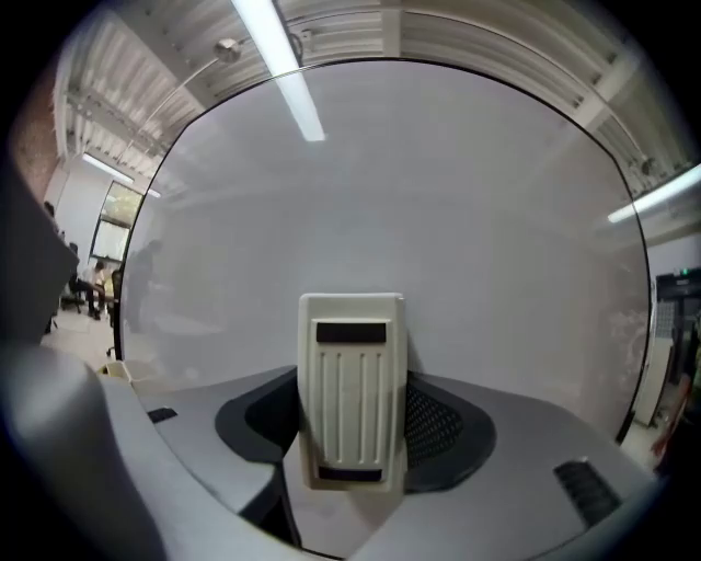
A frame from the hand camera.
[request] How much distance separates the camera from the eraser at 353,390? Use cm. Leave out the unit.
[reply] 7.2
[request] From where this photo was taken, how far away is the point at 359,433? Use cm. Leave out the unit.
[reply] 6.5
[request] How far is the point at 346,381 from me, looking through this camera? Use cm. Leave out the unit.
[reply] 7.3
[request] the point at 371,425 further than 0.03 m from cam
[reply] Yes.
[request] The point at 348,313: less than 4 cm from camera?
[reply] No.
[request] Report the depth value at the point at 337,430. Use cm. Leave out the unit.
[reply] 6.6
